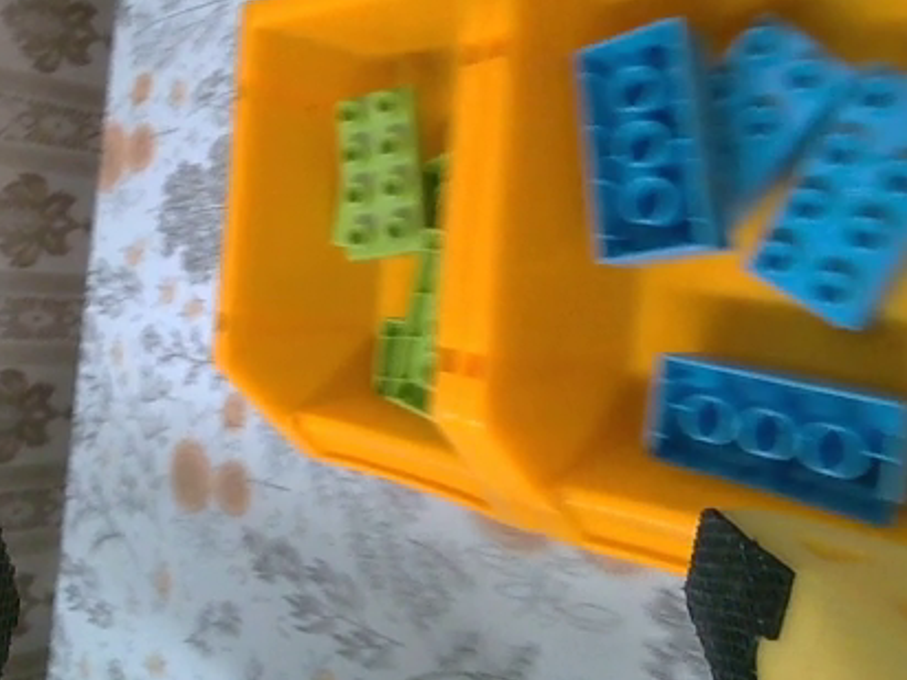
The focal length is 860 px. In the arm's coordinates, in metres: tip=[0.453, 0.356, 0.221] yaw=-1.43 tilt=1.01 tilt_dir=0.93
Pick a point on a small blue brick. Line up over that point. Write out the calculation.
Small blue brick: pixel (826, 447)
Where the gripper would land: (888, 462)
Offset right in the picture: about -0.014 m
Offset up in the picture: about 0.003 m
Picture right, in the arm's axes = (cos(yaw), sin(yaw)) = (cos(-1.43), sin(-1.43)) = (0.140, -0.990)
Picture up, in the arm's axes = (-sin(yaw), cos(yaw)) = (0.990, 0.140)
Move = offset right * picture right + offset up * picture up = -0.014 * (0.140, -0.990) + 0.003 * (0.990, 0.140) = (0.001, 0.014) m
New position = tip + move = (0.453, 0.356) + (0.001, 0.014) = (0.454, 0.370) m
Length of the move = sqrt(0.001^2 + 0.014^2) = 0.014 m
Lined up to begin with (within 0.02 m)? 0.014 < 0.02, so yes
